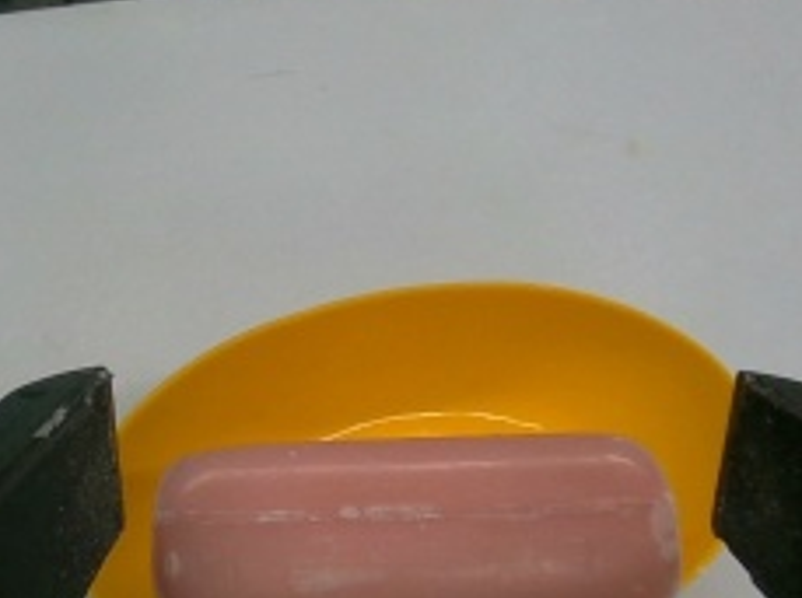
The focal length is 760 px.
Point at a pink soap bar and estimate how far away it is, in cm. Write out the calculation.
Pixel: (436, 533)
Endpoints: (155, 542), (673, 530)
Size in pixels = √((673 - 155)² + (542 - 530)²) = 518 px
Physical size ≈ 7.1 cm
Depth = focal length × physical size / size in pixels = 760 × 7.1 / 518 = 10.4 cm
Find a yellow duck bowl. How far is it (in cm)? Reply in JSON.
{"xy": [464, 358], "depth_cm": 16.7}
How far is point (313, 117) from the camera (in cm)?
26.3
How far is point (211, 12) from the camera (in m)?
0.291
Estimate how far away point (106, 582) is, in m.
0.124
